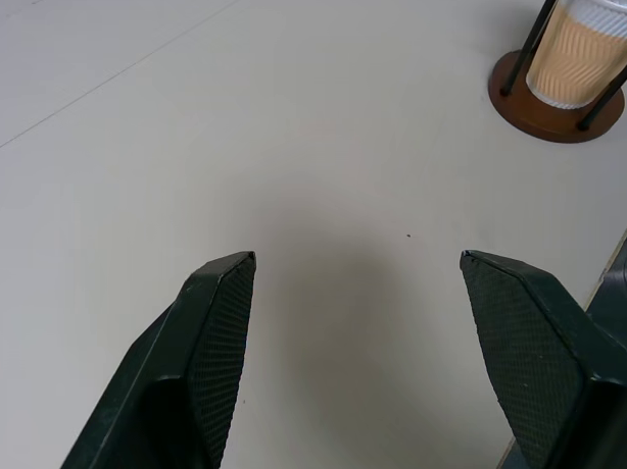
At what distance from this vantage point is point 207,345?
6.6 cm

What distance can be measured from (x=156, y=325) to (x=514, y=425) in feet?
0.220

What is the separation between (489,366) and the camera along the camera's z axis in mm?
85

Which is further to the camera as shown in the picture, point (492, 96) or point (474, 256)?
point (492, 96)

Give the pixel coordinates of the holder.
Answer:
(542, 115)

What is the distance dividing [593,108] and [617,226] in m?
0.087

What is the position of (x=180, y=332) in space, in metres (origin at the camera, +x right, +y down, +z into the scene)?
(-0.021, 0.016, 0.065)

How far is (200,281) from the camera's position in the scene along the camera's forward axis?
3.00 inches

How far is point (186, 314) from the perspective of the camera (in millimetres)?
68

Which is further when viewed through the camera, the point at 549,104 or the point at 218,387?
the point at 549,104

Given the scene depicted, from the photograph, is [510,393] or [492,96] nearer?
[510,393]

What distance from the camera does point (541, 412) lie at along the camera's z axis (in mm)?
66

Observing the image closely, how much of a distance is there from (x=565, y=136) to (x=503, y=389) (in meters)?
0.293

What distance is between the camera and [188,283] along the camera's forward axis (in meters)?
0.076

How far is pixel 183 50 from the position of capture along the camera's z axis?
372 mm

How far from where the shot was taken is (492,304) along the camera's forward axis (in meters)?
0.086

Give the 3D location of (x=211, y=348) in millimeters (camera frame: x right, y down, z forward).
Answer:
(-17, 19, 68)
